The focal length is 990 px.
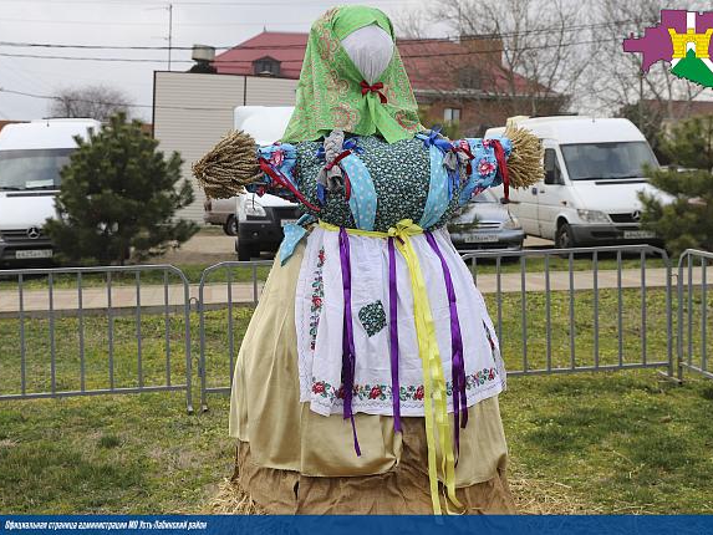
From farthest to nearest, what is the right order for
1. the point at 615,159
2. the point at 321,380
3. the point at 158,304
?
the point at 615,159, the point at 158,304, the point at 321,380

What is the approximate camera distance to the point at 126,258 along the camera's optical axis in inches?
534

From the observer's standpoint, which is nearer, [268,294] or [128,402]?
[268,294]

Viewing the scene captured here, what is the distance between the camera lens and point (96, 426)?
20.2 ft

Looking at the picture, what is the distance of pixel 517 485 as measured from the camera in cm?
456

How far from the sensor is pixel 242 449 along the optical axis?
154 inches

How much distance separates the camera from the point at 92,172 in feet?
42.9

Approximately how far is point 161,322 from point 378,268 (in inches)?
238

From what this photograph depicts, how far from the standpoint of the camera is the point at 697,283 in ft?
31.9

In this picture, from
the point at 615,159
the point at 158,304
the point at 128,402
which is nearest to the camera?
the point at 128,402

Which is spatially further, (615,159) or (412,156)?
(615,159)

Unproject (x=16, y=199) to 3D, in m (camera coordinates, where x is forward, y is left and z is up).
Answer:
(14.41, 4.97, 0.99)

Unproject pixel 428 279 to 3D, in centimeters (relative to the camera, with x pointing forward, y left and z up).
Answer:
(359, -26, -4)

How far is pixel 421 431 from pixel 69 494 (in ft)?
6.96

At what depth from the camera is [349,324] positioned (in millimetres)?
3488

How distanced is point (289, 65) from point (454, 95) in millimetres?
10613

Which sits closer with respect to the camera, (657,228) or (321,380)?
(321,380)

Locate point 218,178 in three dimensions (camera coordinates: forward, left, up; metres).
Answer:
(3.55, 0.50, 0.32)

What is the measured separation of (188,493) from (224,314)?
4398 millimetres

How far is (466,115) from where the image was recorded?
41.2 metres

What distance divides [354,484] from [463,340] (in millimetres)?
653

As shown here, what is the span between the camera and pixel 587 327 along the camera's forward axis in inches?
359

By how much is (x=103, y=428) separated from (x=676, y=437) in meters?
3.42
